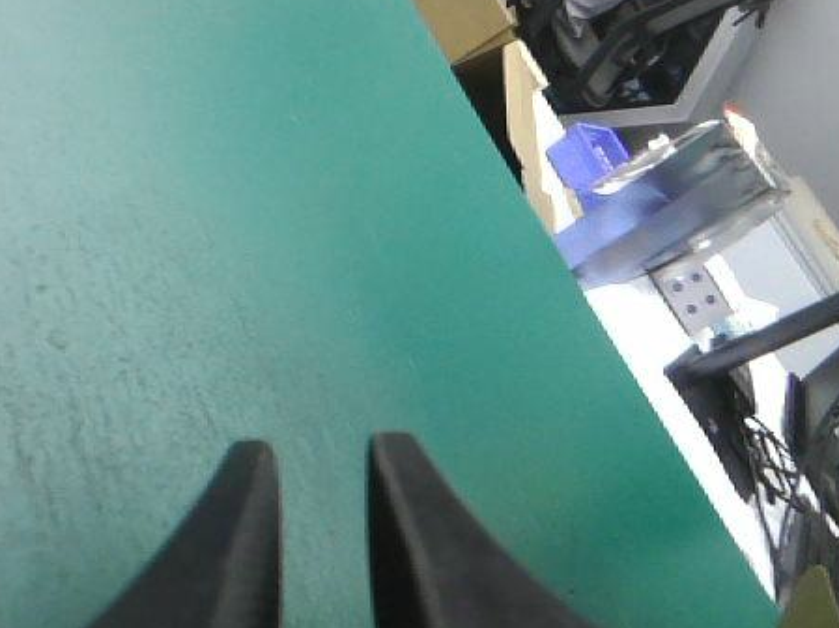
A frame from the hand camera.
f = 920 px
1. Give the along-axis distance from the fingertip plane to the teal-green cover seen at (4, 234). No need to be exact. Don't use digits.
twenty-seven centimetres
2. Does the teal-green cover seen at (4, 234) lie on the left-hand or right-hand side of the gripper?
left
